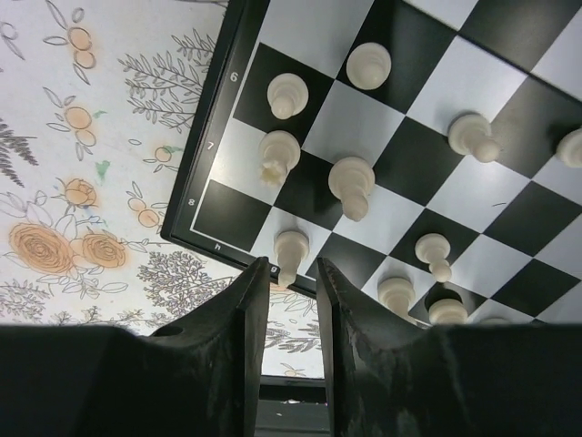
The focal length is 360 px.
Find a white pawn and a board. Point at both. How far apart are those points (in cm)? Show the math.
White pawn: at (469, 132), depth ≈ 13.5 cm
Board: at (502, 61), depth ≈ 12.8 cm
Difference across the image ≈ 2.6 cm
Depth difference = 13.5 − 12.8 = 0.7 cm
Distance = √(difference across the image² + depth difference²) = √(2.6² + 0.7²) = 2.7 cm
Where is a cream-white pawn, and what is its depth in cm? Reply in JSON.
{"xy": [352, 177], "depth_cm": 14.6}
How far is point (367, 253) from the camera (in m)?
0.180
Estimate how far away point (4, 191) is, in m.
0.199
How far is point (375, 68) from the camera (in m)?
0.113
